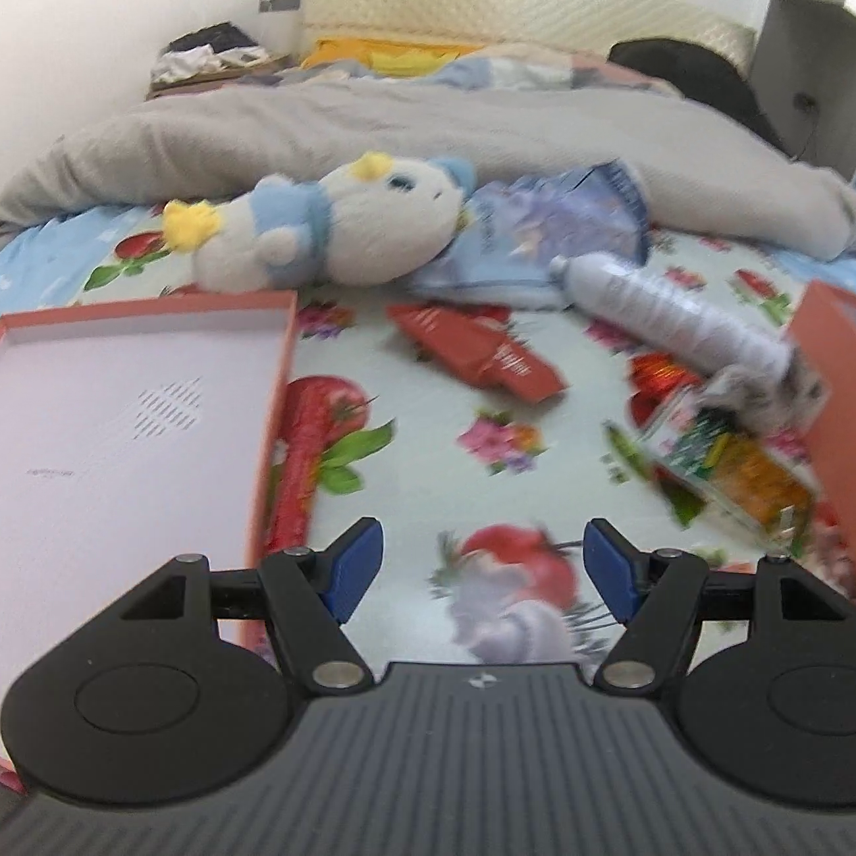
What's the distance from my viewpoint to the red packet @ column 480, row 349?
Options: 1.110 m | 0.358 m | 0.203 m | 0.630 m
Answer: 0.358 m
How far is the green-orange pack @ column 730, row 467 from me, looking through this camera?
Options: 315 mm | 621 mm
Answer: 315 mm
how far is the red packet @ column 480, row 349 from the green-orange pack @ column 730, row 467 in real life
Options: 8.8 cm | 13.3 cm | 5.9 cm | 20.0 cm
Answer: 20.0 cm
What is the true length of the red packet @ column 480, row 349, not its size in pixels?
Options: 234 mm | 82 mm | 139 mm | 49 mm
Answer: 139 mm
